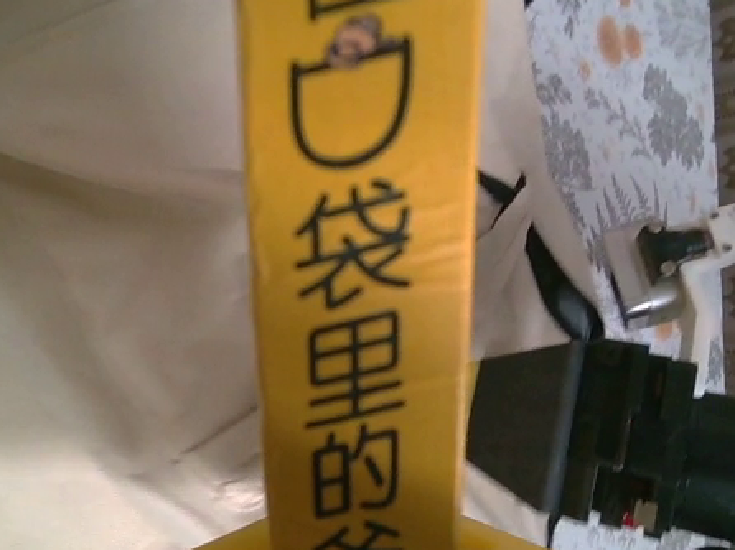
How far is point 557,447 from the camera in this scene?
0.21 metres

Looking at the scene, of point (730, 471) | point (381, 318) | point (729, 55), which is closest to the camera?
point (381, 318)

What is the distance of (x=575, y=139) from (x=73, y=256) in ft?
1.24

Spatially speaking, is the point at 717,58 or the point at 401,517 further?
the point at 717,58

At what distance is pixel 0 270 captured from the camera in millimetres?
224

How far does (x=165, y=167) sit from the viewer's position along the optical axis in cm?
27.0

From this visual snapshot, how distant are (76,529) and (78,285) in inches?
3.63

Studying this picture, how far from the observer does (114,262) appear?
9.90 inches

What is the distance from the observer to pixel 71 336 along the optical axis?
0.782 ft

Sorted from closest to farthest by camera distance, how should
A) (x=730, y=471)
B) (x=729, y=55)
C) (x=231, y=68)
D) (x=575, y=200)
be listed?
(x=730, y=471), (x=231, y=68), (x=575, y=200), (x=729, y=55)

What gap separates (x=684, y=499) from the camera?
9.13 inches

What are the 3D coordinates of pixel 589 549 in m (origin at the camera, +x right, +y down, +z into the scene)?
(0.163, 0.202, 0.464)

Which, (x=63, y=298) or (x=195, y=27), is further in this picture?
(x=195, y=27)

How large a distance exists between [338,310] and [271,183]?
0.035 ft

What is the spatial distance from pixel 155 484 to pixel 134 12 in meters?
0.19

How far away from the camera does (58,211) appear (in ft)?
0.78

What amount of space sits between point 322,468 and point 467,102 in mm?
30

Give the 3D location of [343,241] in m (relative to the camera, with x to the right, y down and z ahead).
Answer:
(-0.002, -0.002, 0.048)

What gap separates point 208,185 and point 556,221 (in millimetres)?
264

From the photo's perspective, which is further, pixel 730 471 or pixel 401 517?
pixel 730 471

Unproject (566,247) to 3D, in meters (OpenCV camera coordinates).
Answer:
(0.138, -0.018, 0.452)

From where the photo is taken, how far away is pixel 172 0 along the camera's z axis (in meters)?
0.28

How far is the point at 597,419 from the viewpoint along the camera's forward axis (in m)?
0.22
